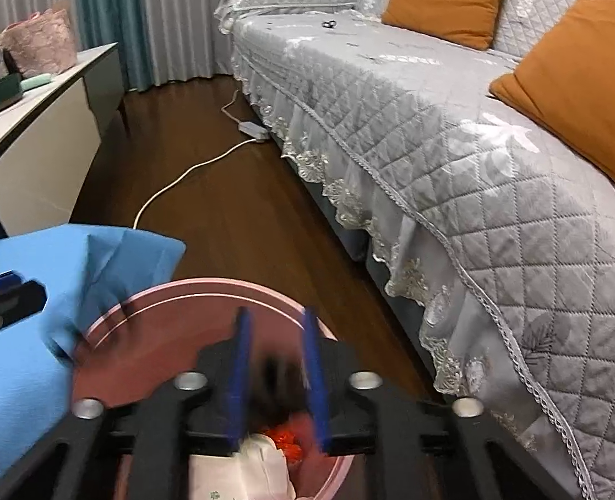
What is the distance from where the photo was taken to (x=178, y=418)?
0.065 m

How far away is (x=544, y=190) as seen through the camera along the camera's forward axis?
225mm

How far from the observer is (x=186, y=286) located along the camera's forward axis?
307mm

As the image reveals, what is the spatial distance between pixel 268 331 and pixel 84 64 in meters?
0.896

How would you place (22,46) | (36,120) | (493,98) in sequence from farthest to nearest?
1. (22,46)
2. (36,120)
3. (493,98)

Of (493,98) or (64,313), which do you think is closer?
(64,313)

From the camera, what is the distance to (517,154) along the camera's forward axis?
0.250m

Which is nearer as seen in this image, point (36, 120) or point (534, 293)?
point (534, 293)

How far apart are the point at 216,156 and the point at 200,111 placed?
20.61 inches

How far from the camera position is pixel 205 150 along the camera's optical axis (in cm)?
111.4

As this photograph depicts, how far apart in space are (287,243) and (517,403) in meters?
0.591

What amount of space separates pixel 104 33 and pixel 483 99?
6.746 feet

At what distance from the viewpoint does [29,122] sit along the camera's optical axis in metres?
0.374

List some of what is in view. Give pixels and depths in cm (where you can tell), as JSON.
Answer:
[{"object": "dark blurred scrap", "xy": [281, 381]}, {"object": "bin", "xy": [143, 309], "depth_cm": 29.6}]

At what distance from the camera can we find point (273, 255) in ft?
2.421

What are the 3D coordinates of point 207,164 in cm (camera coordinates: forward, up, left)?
(103.2, 27.4, 31.8)

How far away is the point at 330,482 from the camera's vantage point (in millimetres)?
189

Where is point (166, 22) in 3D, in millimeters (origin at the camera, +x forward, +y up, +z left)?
(1563, 1363, 815)
